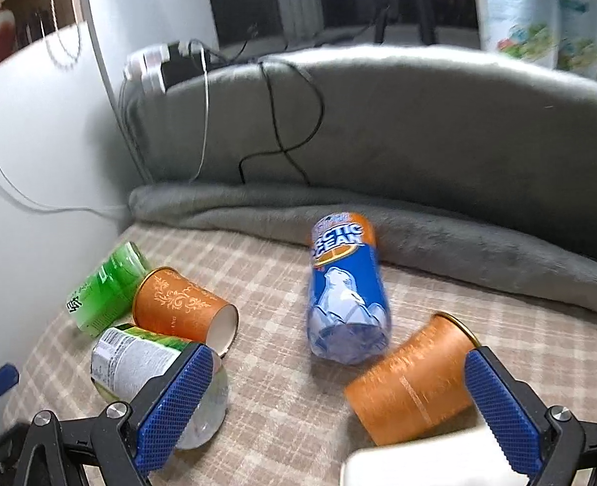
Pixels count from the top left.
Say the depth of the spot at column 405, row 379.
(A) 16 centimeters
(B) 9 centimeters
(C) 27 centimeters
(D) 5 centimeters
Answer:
A
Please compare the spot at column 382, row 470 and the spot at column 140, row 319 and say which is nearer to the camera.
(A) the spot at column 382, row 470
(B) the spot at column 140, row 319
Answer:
A
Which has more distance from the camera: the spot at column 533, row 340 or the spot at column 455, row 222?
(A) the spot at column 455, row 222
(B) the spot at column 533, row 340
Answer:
A
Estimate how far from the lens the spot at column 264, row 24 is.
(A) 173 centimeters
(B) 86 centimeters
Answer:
B
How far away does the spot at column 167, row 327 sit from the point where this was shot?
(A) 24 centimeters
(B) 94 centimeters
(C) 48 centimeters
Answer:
A
